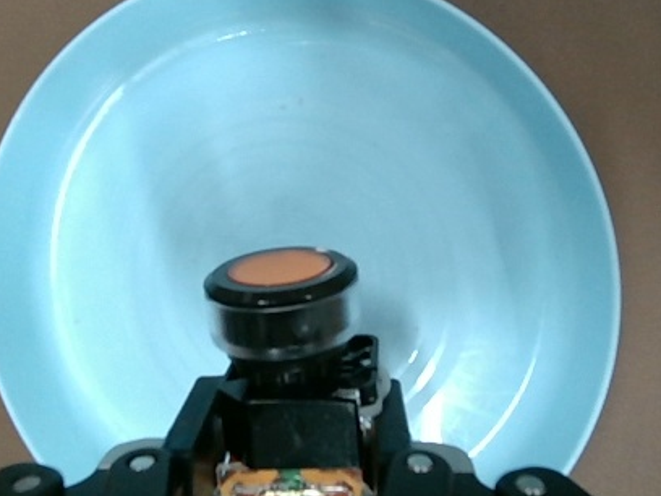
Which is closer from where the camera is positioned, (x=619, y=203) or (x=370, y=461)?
(x=370, y=461)

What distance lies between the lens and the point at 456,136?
0.577 feet

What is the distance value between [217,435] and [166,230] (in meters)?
0.071

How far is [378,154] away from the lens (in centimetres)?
18.2

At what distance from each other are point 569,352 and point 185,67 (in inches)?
5.40

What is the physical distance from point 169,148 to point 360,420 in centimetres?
10.2

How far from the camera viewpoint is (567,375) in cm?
17.5

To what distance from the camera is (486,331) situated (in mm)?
184

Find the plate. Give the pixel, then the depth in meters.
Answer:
[298, 94], 0.182 meters

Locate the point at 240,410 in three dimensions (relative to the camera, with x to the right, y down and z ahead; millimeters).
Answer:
(-20, 35, 140)

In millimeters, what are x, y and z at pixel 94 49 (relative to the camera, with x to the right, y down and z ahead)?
(-68, -57, 177)

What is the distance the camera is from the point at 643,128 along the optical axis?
0.570 ft

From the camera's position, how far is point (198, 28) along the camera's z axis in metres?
0.178

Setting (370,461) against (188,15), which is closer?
(370,461)

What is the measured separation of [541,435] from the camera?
0.178 m

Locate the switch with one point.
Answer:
(282, 297)

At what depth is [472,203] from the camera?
0.179 meters

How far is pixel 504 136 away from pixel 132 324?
128 mm

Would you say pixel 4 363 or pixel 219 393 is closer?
pixel 219 393
